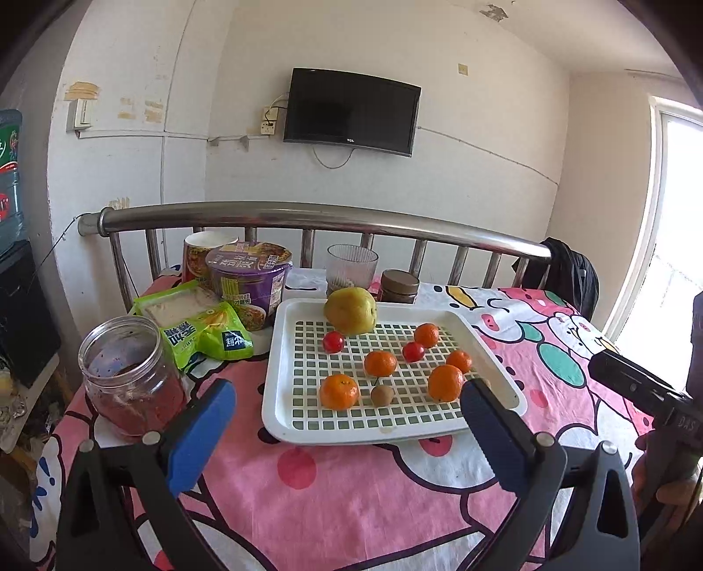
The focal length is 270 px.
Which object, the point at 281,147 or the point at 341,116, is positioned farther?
the point at 281,147

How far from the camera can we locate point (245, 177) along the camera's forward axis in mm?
1426

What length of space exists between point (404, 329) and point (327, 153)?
1360 mm

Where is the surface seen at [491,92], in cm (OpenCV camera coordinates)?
(100.0, -146.3, 124.3)

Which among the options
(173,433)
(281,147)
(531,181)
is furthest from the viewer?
(531,181)

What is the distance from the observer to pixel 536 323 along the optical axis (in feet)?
1.801

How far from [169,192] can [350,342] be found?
1182 mm

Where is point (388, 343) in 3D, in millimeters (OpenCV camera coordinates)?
(62, 61, 399)

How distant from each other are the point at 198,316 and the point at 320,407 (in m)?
0.189

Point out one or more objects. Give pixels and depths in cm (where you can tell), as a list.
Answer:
- metal rail footboard (308, 220): 58.3 cm
- snack packet (198, 325): 29.1 cm
- window (677, 229)
- dark flat television (352, 112): 124.1 cm
- power socket (269, 126): 126.2 cm
- pink cartoon-print sheet (352, 496): 19.9 cm

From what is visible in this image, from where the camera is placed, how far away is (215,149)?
1.297 m

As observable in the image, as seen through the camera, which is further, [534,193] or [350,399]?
[534,193]

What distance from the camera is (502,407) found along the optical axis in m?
0.079

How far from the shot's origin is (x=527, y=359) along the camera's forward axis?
419 mm

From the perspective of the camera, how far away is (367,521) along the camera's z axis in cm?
17.8

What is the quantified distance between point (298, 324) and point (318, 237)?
129.5 centimetres

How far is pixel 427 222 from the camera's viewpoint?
2.092 ft

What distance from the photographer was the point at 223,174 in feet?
4.564
